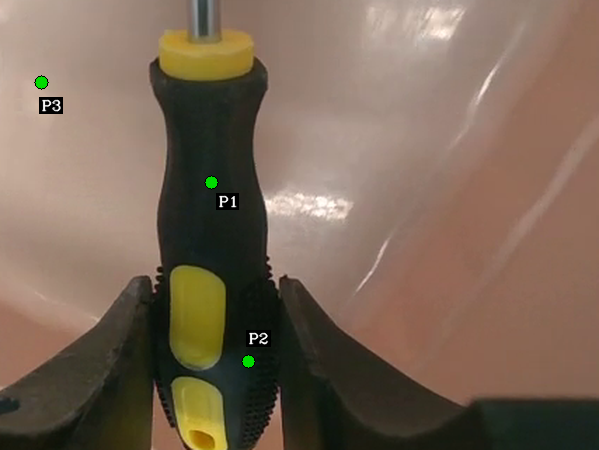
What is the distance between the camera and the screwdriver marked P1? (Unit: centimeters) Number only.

12

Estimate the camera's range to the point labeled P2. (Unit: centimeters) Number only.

13

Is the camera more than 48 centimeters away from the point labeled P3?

nope

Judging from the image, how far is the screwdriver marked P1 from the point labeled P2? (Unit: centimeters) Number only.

4

